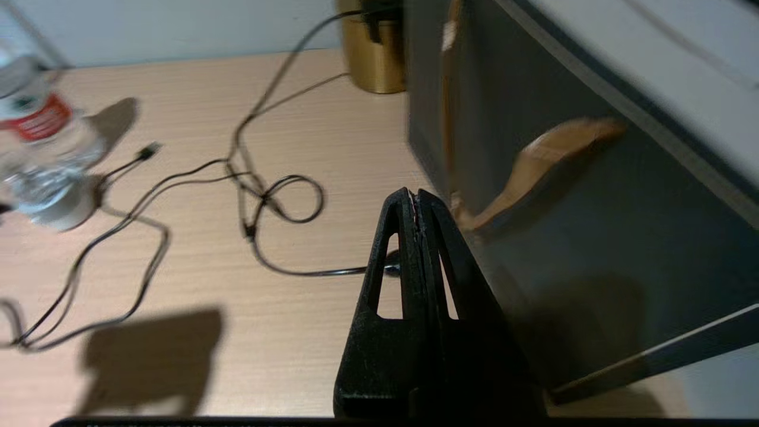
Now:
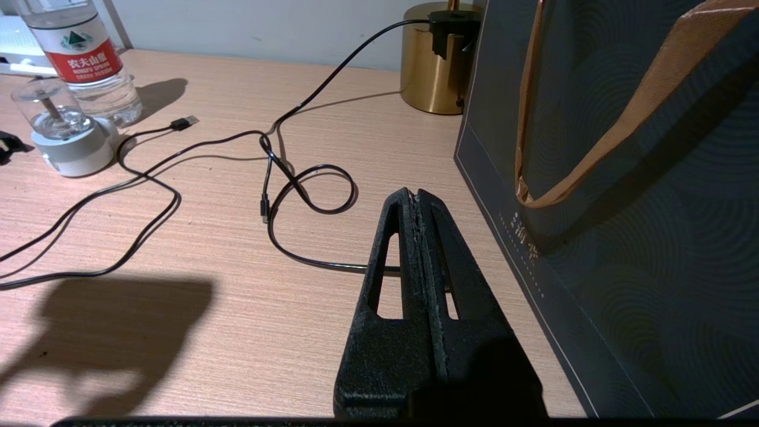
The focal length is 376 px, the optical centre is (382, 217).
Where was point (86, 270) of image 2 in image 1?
[109, 318]
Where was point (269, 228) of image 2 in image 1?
[255, 247]
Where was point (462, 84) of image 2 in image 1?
[404, 63]
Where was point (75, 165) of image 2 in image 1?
[63, 220]
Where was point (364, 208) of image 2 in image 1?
[335, 211]
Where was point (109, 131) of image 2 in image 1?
[82, 180]
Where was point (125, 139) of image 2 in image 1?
[99, 182]
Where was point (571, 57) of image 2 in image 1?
[479, 97]
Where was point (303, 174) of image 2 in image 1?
[272, 187]
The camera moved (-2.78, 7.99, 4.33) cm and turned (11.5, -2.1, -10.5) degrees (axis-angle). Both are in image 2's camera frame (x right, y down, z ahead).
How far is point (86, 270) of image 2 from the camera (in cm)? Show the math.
Same point in image 1: (109, 318)
Lens distortion: small
Corrected for the turn = (109, 318) rotated by (-11.5, 2.1, 10.5) degrees = (92, 346)
Parallax in y = 346 - 270 = 76 px
Pixels from centre = 346 - 217 = 129 px
Depth = (focal length × move down - pixels from centre × move ahead) / parallax = (376 × 7.99 - 129 × 4.33) / 76 = (3004.24 - 558.57) / 76 = 2445.67 / 76 = 32.2 cm
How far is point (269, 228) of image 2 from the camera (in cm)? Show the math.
Same point in image 1: (255, 247)
Lens distortion: small
Corrected for the turn = (255, 247) rotated by (-11.5, 2.1, 10.5) degrees = (256, 301)
Parallax in y = 301 - 228 = 73 px
Pixels from centre = 301 - 217 = 84 px
Depth = (focal length × move down - pixels from centre × move ahead) / parallax = (376 × 7.99 - 84 × 4.33) / 73 = (3004.24 - 363.72) / 73 = 2640.52 / 73 = 36.2 cm
